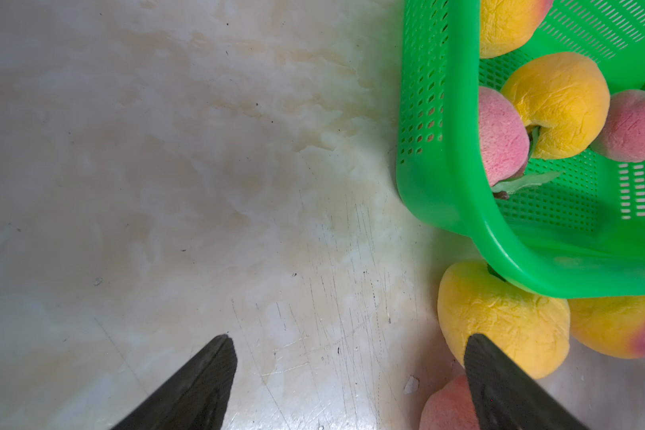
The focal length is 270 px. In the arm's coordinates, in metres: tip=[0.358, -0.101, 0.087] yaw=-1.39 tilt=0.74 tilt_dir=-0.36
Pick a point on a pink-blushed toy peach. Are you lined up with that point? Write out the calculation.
Pink-blushed toy peach: at (644, 119)
Spot straight below the gripper: (294, 308)
Offset right in the picture ≈ 0.324 m
Offset up in the picture ≈ 0.146 m
Picture right, in the arm's axes = (cos(yaw), sin(yaw)) = (cos(-1.39), sin(-1.39)) = (0.180, -0.984)
Picture up, in the arm's axes = (-sin(yaw), cos(yaw)) = (0.984, 0.180)
Move = offset right · picture right + offset up · picture up = 0.324 · (0.180, -0.984) + 0.146 · (0.984, 0.180) = (0.202, -0.293) m
Target = tip + move = (0.358, -0.101) + (0.202, -0.293) = (0.560, -0.394) m
Length of the move = √(0.202² + (-0.293)²) = 0.356 m
Lined up (within 0.02 m)? 0.356 ≥ 0.02, so no
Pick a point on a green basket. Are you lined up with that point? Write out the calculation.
Green basket: at (620, 228)
Spot straight below the gripper: (294, 308)
Offset right in the picture ≈ 0.379 m
Offset up in the picture ≈ 0.050 m
Picture right, in the arm's axes = (cos(yaw), sin(yaw)) = (cos(-1.39), sin(-1.39)) = (0.180, -0.984)
Picture up, in the arm's axes = (-sin(yaw), cos(yaw)) = (0.984, 0.180)
Move = offset right · picture right + offset up · picture up = 0.379 · (0.180, -0.984) + 0.050 · (0.984, 0.180) = (0.117, -0.364) m
Target = tip + move = (0.358, -0.101) + (0.117, -0.364) = (0.475, -0.465) m
Length of the move = √(0.117² + (-0.364)²) = 0.382 m
Lined up (within 0.02 m)? 0.382 ≥ 0.02, so no
